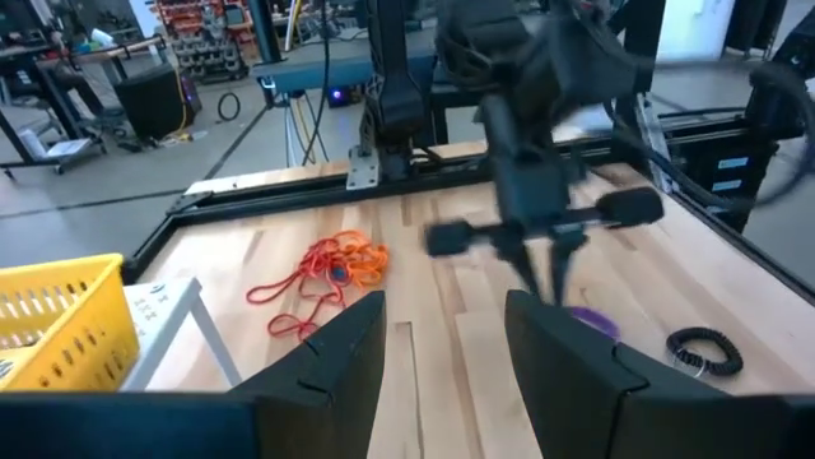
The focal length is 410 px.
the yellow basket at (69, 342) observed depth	18 centimeters
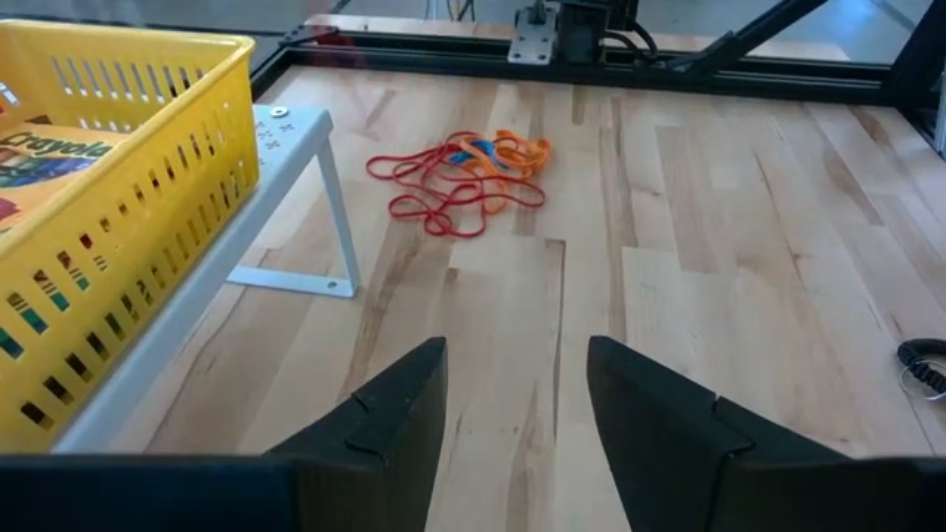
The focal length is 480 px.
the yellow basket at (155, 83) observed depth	19 centimeters
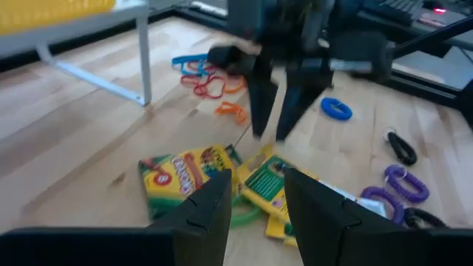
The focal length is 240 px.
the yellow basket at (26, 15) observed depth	18 centimeters
